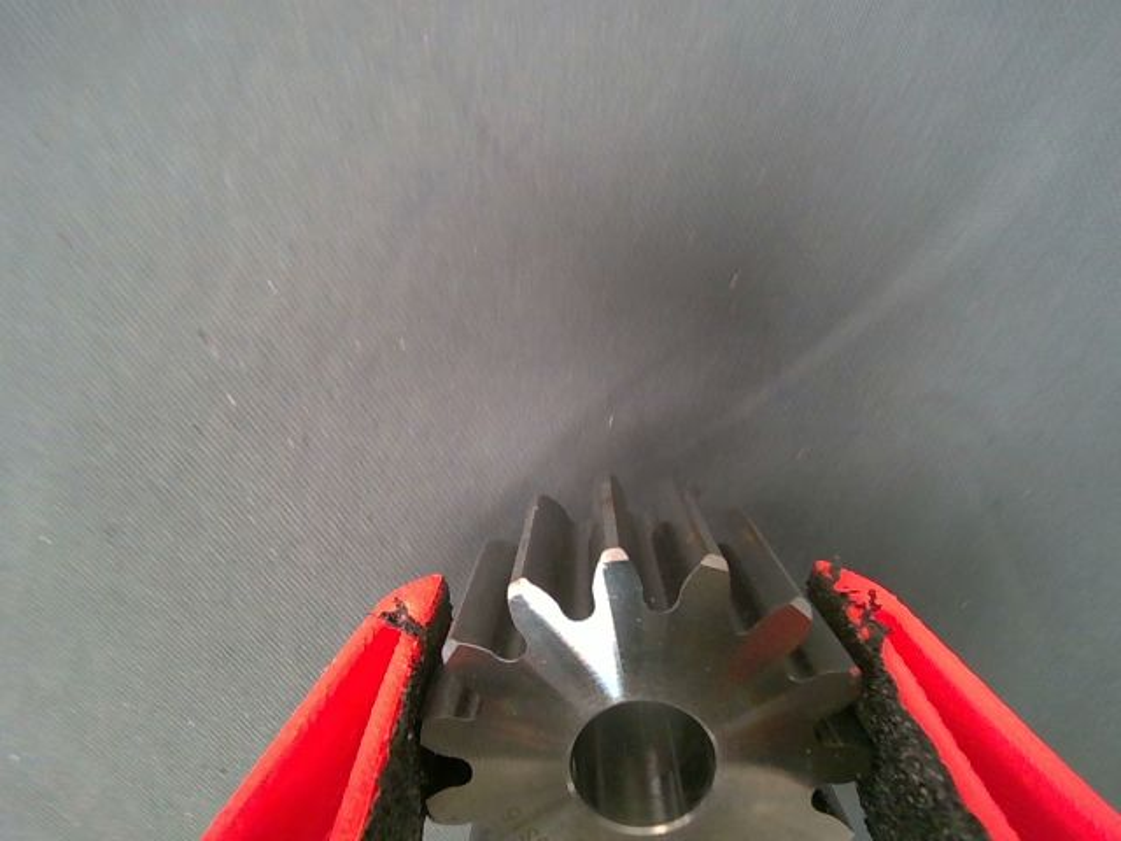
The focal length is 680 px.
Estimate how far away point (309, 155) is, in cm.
11.5
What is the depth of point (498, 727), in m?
0.07
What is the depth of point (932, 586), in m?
0.15
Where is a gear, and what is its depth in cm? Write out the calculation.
Position in the image: (643, 682)
Opposite edges: (445, 659), (848, 659)
Span in pixels = 848 − 445 = 403 px
Actual span ≈ 4.4 cm
Distance = focal length × actual span / span in pixels = 680 × 4.4 / 403 = 7.4 cm
